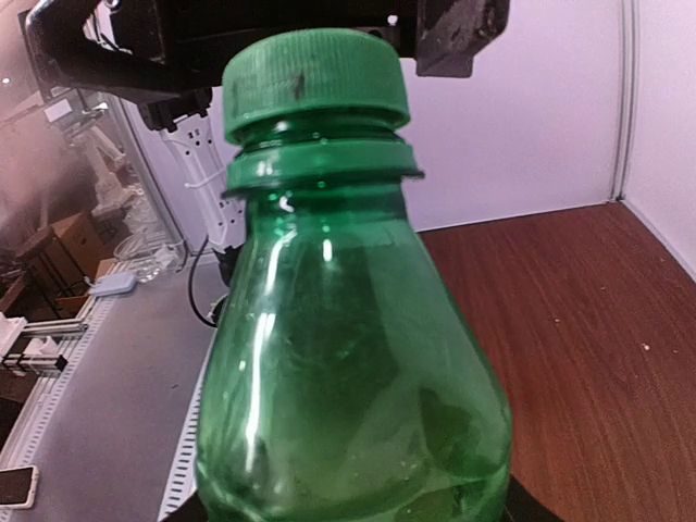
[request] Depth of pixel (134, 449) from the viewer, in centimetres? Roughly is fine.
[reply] Depth: 42 cm.
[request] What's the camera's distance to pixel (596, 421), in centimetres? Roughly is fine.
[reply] Approximately 34 cm.
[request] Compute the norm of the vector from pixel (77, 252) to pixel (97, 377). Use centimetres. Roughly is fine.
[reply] Roughly 217 cm in a straight line.
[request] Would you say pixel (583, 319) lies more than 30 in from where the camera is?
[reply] No.
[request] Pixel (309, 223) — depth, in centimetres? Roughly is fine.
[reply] It's 5 cm away.
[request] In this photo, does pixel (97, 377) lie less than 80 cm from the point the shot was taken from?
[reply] Yes.
